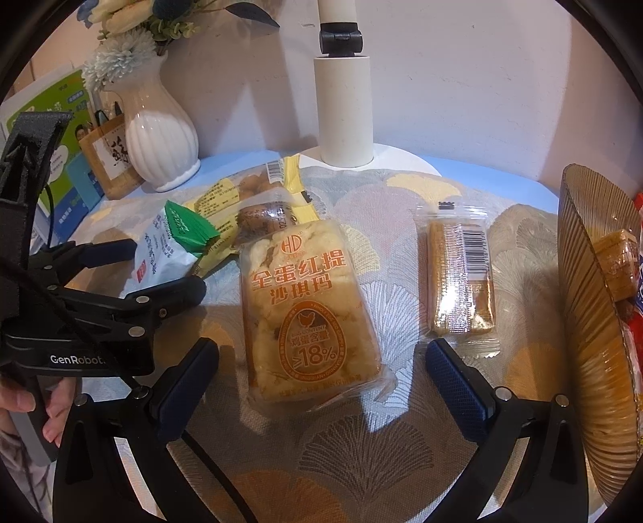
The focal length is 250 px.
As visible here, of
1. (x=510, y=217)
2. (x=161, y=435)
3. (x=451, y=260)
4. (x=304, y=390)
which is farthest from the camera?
(x=510, y=217)

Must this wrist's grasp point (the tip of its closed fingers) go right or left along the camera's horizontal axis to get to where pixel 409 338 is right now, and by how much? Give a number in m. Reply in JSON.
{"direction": "right", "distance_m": 0.042}

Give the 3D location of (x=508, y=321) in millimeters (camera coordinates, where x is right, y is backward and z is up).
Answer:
(107, -106, -29)

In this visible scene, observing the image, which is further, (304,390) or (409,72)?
(409,72)

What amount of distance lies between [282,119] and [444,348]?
0.281 metres

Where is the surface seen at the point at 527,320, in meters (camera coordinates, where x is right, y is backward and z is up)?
(0.122, -0.104, -0.030)

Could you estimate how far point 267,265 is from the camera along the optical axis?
0.346 feet

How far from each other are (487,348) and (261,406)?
115mm

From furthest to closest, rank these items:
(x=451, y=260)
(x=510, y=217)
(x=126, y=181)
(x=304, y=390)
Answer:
1. (x=126, y=181)
2. (x=510, y=217)
3. (x=451, y=260)
4. (x=304, y=390)

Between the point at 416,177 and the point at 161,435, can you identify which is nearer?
the point at 161,435

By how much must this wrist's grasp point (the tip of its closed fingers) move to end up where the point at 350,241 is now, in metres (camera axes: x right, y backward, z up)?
(0.017, -0.006, 0.052)

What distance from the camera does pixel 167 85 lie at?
0.691ft

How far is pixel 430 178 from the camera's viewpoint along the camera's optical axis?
0.166m

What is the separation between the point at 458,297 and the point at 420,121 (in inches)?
8.27

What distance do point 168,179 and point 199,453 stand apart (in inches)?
11.21

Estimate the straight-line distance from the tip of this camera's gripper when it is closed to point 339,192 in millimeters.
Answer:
92

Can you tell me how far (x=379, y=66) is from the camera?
18.0 cm

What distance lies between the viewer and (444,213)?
14.0 cm

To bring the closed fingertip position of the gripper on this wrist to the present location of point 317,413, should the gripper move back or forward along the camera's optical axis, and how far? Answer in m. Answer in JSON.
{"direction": "back", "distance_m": 0.035}

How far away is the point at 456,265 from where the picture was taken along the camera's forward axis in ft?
0.379

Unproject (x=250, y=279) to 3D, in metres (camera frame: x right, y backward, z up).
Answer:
(-0.030, -0.104, -0.004)

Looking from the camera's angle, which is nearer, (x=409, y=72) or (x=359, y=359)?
(x=359, y=359)

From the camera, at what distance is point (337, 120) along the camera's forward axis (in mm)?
172

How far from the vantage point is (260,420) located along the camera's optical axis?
9.5cm

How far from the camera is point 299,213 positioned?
0.423ft

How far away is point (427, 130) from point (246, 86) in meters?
0.212

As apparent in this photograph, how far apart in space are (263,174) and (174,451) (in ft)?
0.540
